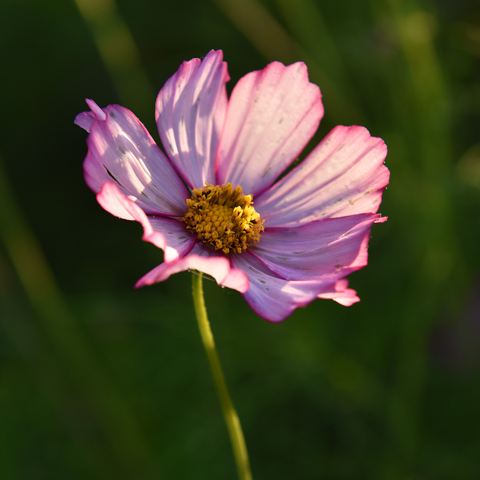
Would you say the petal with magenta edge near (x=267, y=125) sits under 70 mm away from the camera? no
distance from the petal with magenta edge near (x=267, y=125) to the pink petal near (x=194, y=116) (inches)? Roughly 0.6 in in a straight line.
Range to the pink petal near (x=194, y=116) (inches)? Its depth is about 6.0 in.
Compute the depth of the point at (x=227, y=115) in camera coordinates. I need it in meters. 0.157 m from the camera.
